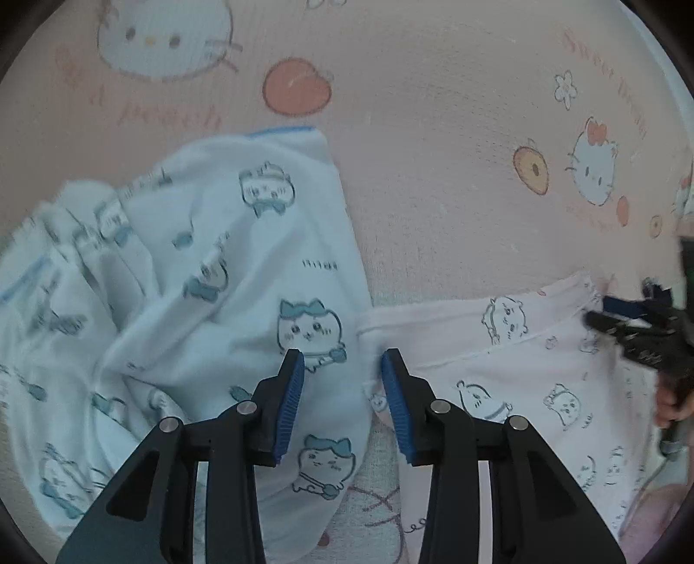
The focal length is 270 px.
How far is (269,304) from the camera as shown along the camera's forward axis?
0.408ft

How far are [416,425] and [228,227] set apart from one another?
0.12 metres

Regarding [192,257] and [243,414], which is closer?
[243,414]

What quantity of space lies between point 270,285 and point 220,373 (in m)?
0.05

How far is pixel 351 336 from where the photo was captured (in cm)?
12.8

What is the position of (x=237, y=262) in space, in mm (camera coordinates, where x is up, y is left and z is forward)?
(13, 52, 125)

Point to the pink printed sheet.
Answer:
(434,152)

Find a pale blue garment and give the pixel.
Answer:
(208,278)

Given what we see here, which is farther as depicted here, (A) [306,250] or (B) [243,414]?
(A) [306,250]

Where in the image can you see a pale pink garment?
(521,369)

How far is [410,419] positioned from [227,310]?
0.09 metres

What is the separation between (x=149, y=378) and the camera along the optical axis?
0.321 feet

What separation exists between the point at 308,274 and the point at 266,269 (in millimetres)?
21

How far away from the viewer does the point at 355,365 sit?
126 millimetres

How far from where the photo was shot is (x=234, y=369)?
110mm

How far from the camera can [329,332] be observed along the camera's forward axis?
0.13m

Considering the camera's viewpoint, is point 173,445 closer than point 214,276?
Yes

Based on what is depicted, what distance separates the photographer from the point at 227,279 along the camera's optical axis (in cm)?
12.1

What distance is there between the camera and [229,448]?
58 mm

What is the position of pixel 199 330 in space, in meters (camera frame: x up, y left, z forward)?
(-0.020, 0.068, 0.113)
